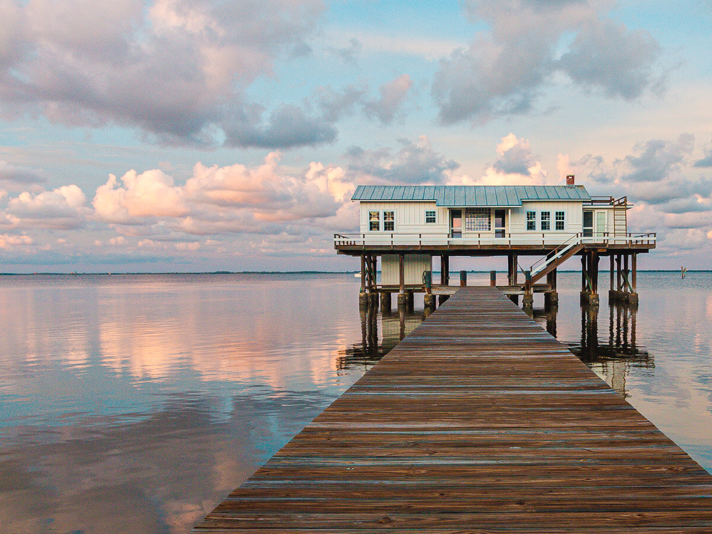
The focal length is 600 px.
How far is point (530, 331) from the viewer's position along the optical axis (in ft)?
56.0

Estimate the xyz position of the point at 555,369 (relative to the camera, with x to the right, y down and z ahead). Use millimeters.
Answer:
(3974, 2051, 11322)

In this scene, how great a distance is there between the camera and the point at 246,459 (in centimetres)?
1345

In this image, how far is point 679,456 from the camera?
5.81 metres

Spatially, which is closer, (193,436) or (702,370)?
(193,436)

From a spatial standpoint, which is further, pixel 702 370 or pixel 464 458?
pixel 702 370

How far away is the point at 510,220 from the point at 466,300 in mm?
11441

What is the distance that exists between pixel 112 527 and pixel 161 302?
63997 millimetres

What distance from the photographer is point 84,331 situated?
42.1m

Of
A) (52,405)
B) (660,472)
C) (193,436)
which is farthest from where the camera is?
(52,405)

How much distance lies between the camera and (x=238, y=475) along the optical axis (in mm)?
12495

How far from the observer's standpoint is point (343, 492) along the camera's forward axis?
18.6ft

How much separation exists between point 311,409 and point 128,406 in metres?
5.40

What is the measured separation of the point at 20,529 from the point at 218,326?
31.8 m

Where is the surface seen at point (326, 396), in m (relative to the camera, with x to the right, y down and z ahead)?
(-0.64, 3.94, 19.32)

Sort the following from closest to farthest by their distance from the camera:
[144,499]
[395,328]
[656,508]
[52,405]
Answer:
[656,508] → [144,499] → [52,405] → [395,328]

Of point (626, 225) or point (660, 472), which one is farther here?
point (626, 225)

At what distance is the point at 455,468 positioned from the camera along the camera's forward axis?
20.0 ft

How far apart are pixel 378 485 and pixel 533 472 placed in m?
1.50

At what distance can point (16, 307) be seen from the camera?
228ft

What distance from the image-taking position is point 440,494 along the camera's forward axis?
5399 mm

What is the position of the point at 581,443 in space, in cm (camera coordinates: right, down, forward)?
(263, 206, 665)

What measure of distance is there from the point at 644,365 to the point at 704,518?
798 inches
